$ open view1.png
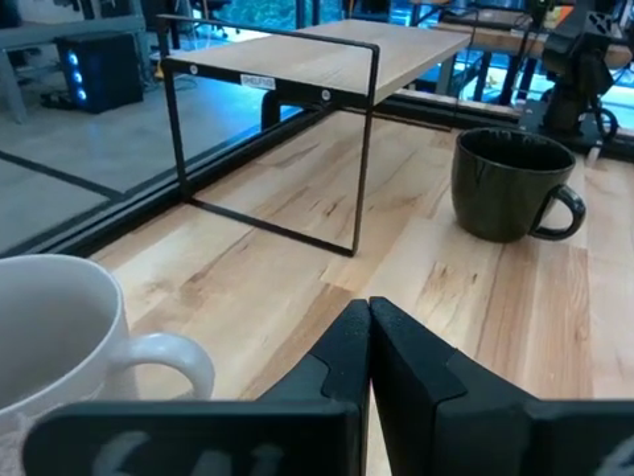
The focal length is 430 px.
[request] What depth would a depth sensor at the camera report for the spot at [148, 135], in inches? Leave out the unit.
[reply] 116.9
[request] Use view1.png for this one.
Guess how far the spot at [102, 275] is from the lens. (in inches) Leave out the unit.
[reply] 8.5
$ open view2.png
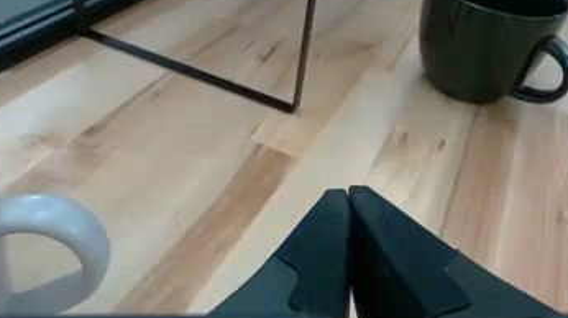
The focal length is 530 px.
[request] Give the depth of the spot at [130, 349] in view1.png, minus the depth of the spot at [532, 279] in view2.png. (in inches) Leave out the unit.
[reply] -4.4
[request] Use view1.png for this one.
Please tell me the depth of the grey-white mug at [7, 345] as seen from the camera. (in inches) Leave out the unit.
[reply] 9.1
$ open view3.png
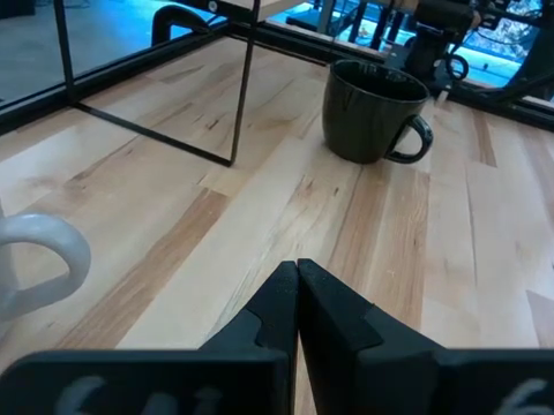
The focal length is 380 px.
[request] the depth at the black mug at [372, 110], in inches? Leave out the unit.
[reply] 15.1
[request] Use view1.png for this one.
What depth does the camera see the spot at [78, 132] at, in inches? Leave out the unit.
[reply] 116.4
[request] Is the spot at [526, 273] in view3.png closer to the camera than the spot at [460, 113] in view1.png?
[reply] yes
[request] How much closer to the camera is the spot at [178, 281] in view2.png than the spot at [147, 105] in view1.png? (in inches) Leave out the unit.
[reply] 127.4
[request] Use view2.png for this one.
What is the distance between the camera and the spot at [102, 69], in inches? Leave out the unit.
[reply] 16.1
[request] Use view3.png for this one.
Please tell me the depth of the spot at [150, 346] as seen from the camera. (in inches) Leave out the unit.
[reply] 8.6
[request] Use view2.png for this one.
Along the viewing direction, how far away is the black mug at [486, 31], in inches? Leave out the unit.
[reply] 14.7
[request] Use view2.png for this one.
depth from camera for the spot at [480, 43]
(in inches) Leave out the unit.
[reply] 15.1
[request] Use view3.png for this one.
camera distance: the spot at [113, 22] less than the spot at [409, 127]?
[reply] no
